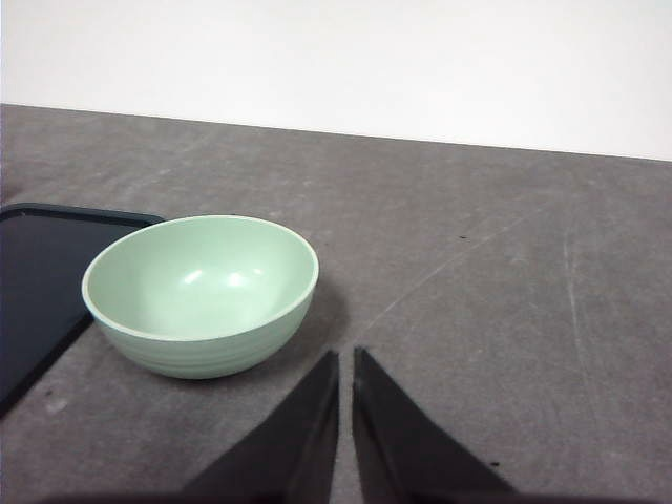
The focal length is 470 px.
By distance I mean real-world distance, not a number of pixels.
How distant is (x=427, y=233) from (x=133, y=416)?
300 mm

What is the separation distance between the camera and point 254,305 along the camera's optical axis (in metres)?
0.349

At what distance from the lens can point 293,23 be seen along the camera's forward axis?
0.646 m

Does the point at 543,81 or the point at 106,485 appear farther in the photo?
the point at 543,81

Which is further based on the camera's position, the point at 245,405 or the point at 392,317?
the point at 392,317

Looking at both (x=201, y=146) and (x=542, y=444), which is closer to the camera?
(x=542, y=444)

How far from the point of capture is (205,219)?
1.144 ft

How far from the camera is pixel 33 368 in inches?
10.92

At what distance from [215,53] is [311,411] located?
687 mm

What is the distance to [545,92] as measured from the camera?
25.66 inches

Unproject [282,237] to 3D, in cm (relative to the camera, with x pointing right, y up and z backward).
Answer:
(-4.4, 0.9, -33.9)

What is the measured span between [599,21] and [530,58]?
8.8 centimetres

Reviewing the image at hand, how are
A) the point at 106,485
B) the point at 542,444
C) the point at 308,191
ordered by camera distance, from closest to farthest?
the point at 106,485 → the point at 542,444 → the point at 308,191

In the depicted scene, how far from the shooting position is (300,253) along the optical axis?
32.3 centimetres

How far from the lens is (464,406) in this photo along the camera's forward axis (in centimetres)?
28.1

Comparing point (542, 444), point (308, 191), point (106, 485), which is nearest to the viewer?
point (106, 485)

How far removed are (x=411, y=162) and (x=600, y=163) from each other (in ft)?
0.879

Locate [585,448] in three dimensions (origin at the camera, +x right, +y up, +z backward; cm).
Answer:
(13.1, -10.8, -26.0)

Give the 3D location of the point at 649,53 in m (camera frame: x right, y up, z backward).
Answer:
(0.391, 0.255, -0.611)

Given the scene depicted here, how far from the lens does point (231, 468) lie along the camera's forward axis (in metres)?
0.072

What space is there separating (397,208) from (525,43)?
31.3 cm

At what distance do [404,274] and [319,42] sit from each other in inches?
16.06

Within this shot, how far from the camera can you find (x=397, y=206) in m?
0.510
